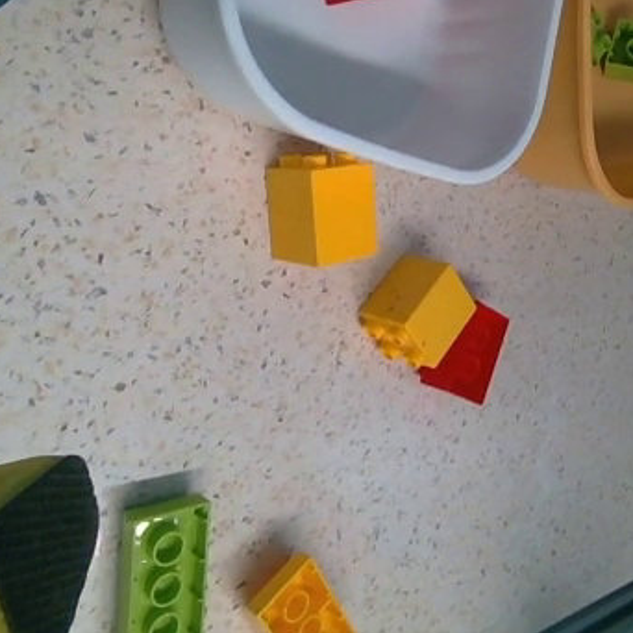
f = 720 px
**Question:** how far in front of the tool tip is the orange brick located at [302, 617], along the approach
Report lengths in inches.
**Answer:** 5.1 in

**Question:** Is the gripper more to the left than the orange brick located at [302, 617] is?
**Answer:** no

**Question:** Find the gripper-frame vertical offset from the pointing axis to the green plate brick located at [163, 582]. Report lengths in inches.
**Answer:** down by 6.7 in

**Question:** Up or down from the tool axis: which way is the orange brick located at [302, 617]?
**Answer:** down

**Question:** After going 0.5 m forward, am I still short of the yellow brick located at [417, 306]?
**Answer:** no

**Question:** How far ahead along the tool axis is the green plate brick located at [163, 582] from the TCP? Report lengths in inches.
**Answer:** 4.5 in

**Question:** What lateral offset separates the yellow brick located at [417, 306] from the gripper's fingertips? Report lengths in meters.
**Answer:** right by 0.013 m

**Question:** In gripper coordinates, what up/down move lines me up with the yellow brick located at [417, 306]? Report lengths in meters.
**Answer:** down by 0.102 m

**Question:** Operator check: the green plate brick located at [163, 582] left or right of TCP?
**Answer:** left

